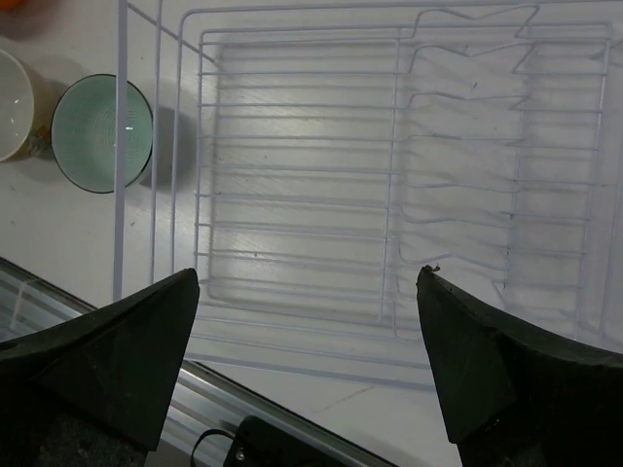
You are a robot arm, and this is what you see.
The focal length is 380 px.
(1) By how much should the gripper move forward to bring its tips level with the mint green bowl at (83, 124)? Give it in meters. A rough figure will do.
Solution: about 0.25 m
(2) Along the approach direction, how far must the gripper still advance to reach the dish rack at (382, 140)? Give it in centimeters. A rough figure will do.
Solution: about 22 cm
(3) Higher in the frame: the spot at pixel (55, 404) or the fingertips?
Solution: the fingertips
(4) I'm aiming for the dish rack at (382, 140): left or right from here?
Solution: right
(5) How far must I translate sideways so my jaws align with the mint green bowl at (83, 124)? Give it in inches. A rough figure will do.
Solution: left: 9 in
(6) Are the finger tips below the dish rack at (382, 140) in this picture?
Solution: yes
